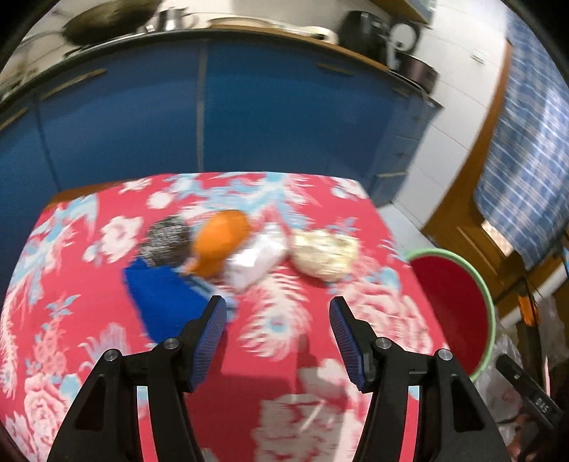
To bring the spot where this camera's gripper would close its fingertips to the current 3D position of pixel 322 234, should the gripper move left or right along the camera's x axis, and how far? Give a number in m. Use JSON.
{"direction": "right", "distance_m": 0.040}

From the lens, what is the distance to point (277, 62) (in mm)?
394

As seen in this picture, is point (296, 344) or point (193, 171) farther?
point (193, 171)

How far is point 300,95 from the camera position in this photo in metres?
0.50

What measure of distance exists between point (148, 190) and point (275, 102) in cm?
39.9

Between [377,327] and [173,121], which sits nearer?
[377,327]

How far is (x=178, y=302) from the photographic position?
0.470ft

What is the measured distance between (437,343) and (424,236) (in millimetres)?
1313

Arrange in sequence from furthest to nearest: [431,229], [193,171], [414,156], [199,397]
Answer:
[431,229] > [414,156] > [193,171] > [199,397]

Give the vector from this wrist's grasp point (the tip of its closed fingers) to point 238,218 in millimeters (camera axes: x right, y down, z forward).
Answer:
(-32, -53, 34)

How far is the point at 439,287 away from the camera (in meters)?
0.35

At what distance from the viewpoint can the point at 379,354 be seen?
69 mm

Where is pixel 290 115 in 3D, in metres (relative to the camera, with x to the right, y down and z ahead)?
(0.028, -0.353, 0.534)

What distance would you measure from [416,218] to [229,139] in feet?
4.21

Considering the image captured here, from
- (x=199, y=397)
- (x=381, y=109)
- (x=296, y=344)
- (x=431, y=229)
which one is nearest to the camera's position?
(x=199, y=397)

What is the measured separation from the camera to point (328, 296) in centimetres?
20.5

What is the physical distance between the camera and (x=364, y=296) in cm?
21.0

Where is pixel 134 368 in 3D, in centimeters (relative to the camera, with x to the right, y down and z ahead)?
(-5.7, 4.9, 6.1)

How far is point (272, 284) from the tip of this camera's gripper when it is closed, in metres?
0.07

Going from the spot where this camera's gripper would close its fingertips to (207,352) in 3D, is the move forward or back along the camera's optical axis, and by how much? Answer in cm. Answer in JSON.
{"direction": "back", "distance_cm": 4.7}

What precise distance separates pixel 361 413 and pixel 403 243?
120.9 cm

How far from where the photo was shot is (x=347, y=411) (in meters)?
0.13

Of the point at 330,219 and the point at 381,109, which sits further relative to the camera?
the point at 381,109

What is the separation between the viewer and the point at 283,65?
40.6 cm

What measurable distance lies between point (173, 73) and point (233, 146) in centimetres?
25.8

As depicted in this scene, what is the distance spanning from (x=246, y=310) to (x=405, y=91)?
1.00 metres

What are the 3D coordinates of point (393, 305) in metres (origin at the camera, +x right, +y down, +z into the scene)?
(0.122, 0.067, 0.207)
